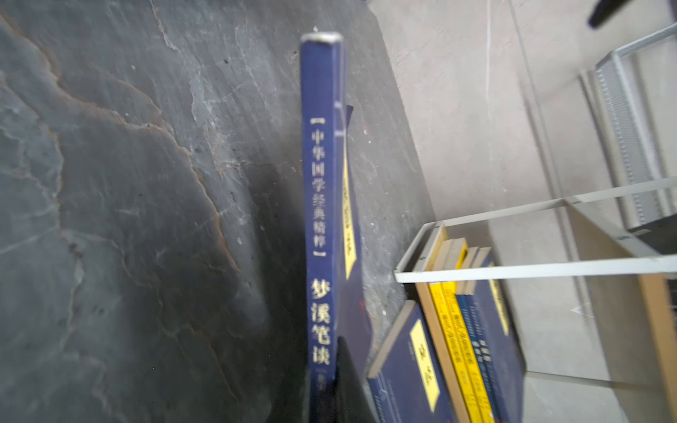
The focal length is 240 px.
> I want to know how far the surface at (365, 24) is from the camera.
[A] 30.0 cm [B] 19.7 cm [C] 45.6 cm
C
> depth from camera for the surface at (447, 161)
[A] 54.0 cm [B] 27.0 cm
A
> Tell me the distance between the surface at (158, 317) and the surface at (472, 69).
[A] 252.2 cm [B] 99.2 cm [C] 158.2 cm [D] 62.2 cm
D
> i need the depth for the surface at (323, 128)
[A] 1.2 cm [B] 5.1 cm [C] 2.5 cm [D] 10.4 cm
B
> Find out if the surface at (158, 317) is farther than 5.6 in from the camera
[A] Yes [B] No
B
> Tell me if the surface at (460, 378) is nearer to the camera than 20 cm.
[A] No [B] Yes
A
